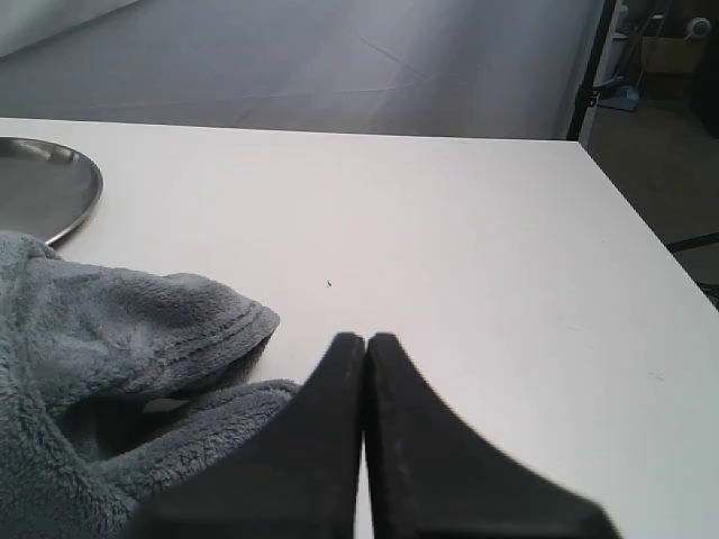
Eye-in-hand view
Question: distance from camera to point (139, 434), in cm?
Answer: 25.8

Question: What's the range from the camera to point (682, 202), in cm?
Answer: 216.1

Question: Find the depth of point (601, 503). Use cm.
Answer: 29.1

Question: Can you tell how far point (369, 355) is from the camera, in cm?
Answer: 10.4

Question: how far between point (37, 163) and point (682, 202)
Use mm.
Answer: 2249

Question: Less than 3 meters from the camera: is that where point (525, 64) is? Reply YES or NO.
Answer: YES

